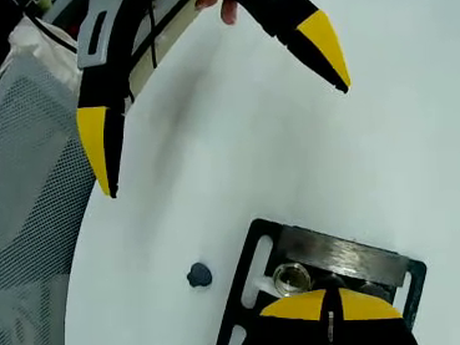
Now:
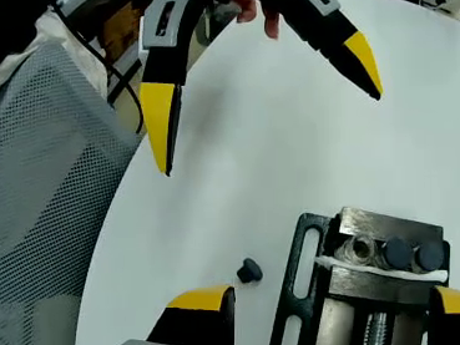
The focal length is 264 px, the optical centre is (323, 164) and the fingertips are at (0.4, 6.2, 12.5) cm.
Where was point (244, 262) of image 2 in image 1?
[192, 267]
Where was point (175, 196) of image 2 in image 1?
[145, 197]
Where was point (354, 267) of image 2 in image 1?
[284, 294]
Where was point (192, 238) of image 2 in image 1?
[155, 237]
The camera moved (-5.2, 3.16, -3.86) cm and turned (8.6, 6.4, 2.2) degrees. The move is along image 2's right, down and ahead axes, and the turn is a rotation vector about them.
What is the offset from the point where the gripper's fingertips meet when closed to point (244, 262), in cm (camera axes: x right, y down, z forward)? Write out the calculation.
In image 1: (192, 267)
Lens distortion: too large to triangulate
Depth ≈ 18.1 cm
Right of the camera ≈ -5.9 cm
Down from the camera ≈ 7.3 cm
Offset = (right, down, depth) - fingertips = (-5.9, 7.3, 18.1) - (0.4, 6.2, 12.5) = (-6.3, 1.1, 5.6) cm
Would closing now pinch that exact spot? no
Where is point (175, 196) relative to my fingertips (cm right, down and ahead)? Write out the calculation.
In image 1: (145, 197)
Lens distortion: too large to triangulate
Depth ≈ 21.1 cm
Right of the camera ≈ -13.5 cm
Down from the camera ≈ 2.8 cm
Offset = (right, down, depth) - fingertips = (-13.5, 2.8, 21.1) - (0.4, 6.2, 12.5) = (-13.9, -3.4, 8.6) cm
Would closing now pinch that exact spot? no
